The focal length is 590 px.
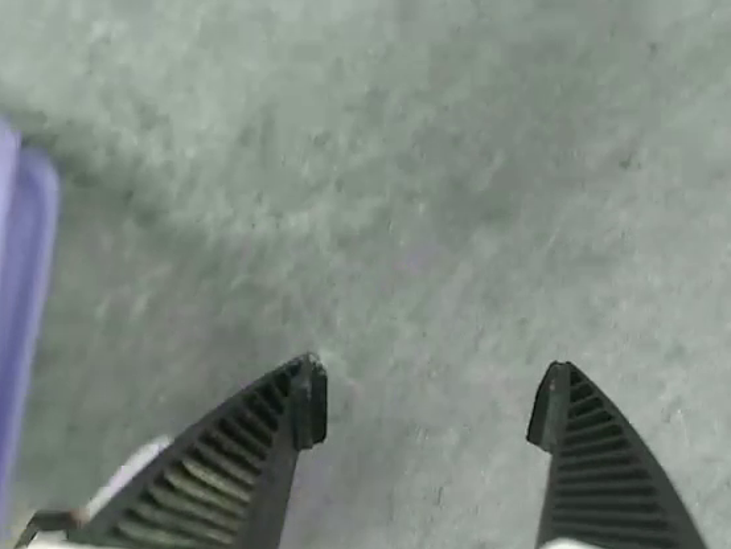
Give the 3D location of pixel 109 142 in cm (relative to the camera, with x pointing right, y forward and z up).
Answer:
(-8.6, 20.4, 4.5)

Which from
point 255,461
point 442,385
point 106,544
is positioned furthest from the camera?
point 442,385

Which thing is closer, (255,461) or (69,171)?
(255,461)

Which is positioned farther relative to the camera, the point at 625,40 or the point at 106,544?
the point at 625,40

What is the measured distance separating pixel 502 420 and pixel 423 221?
3.35 inches

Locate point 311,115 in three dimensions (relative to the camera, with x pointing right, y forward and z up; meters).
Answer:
(-0.019, 0.212, 0.056)

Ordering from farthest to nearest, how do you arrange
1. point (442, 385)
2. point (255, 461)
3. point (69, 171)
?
1. point (442, 385)
2. point (69, 171)
3. point (255, 461)

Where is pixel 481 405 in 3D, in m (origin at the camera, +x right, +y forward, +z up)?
(0.046, 0.233, -0.051)

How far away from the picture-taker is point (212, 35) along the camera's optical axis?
205 mm

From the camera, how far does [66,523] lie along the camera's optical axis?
0.708 ft

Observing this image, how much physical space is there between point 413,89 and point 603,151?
78 millimetres

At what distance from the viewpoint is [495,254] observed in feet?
0.74

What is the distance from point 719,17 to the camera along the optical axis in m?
0.23

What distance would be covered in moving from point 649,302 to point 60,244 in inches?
8.71

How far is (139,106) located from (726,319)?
0.24m

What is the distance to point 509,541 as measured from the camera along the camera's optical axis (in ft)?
0.79

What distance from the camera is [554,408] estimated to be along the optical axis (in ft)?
0.38

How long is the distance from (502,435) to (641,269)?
0.283 feet

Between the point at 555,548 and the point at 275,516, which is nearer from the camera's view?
the point at 555,548

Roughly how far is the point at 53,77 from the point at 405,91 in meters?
0.12

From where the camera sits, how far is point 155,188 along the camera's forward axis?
0.21 meters

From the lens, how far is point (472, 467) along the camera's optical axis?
23.5cm

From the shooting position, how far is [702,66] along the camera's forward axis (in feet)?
0.76
